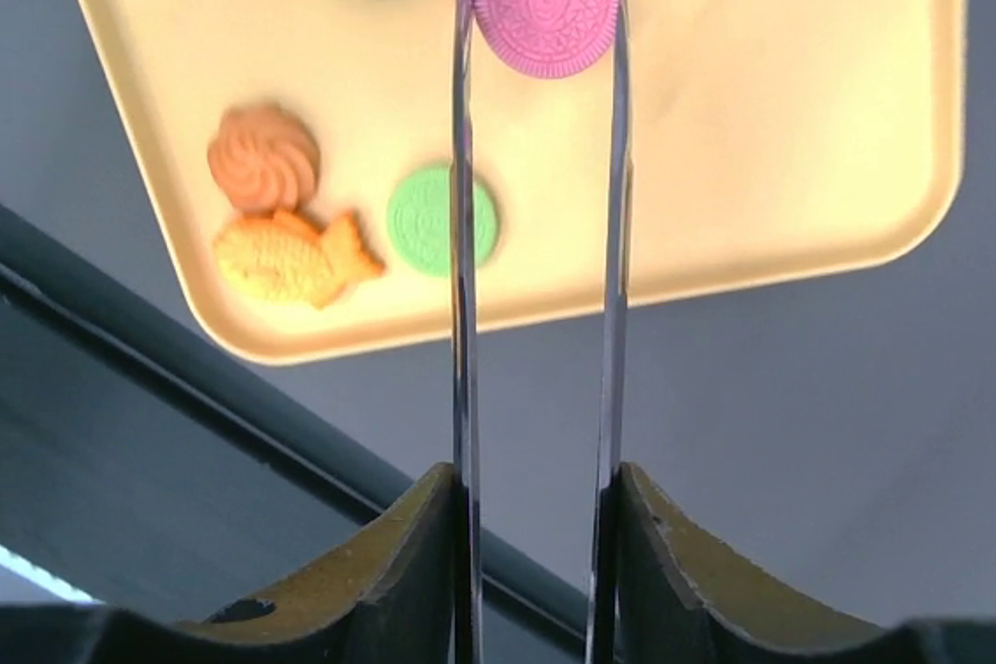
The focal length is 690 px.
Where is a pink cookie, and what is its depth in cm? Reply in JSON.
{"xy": [545, 6], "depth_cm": 16.4}
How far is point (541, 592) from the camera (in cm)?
35.1
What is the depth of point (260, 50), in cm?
25.5
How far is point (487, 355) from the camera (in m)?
0.30
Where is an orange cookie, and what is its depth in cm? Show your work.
Pixel: (264, 157)
Edge pixels: (208, 158), (318, 158)
Size in pixels = 318 - 208 = 110 px
Real size ≈ 4.1 cm
Depth = focal length · real size / size in pixels = 690 · 4.1 / 110 = 25.7 cm
